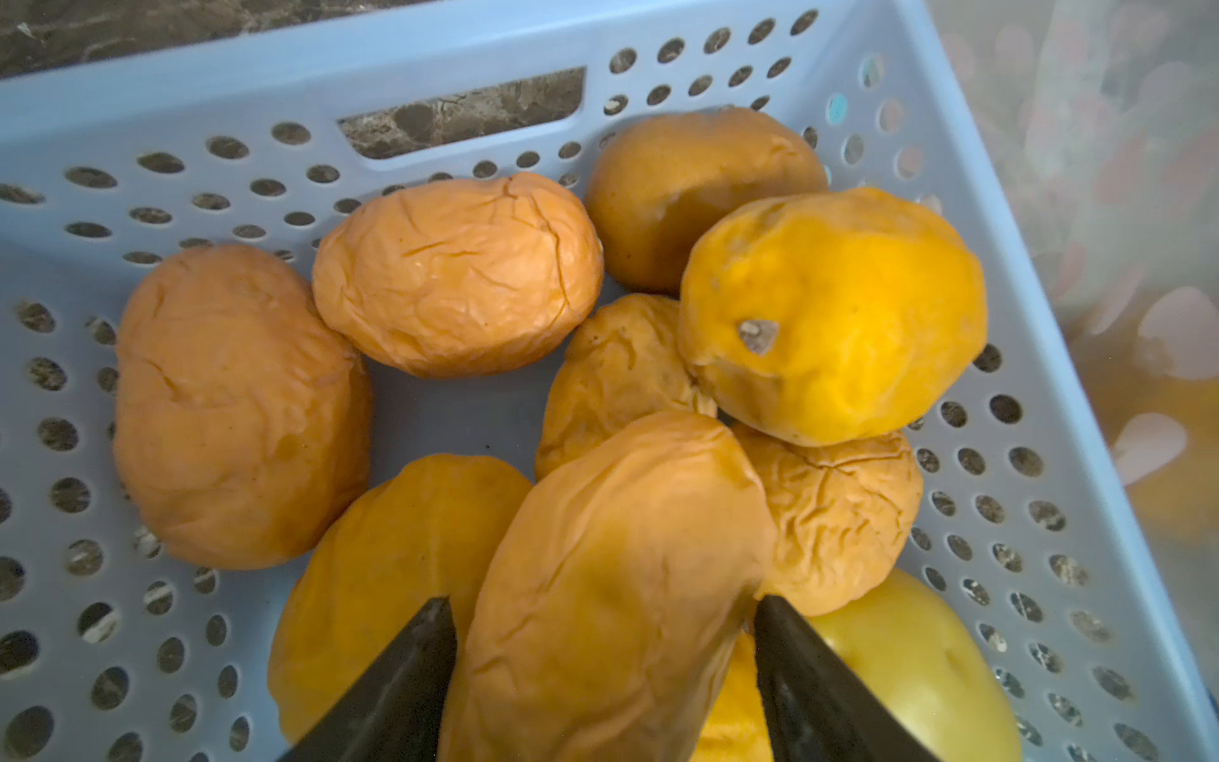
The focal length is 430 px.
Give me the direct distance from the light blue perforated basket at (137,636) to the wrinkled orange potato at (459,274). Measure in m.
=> 0.117
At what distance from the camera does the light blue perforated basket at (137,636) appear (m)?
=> 0.106
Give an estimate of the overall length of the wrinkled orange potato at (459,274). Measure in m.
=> 0.083
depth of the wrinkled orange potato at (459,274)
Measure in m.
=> 0.116
